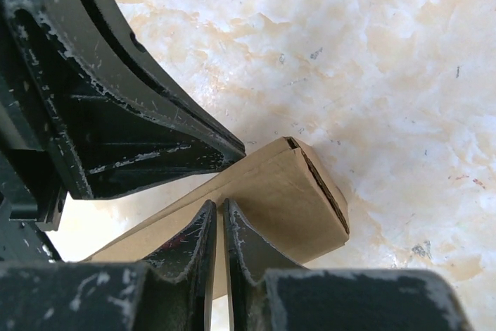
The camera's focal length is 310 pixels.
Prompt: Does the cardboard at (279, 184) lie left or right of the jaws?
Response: right

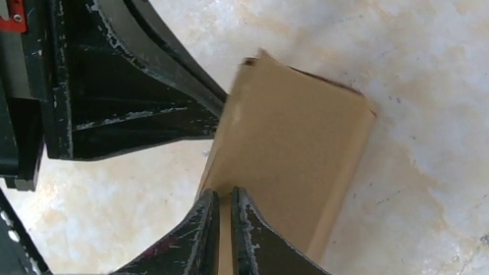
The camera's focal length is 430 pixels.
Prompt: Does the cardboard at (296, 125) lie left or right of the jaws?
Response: right

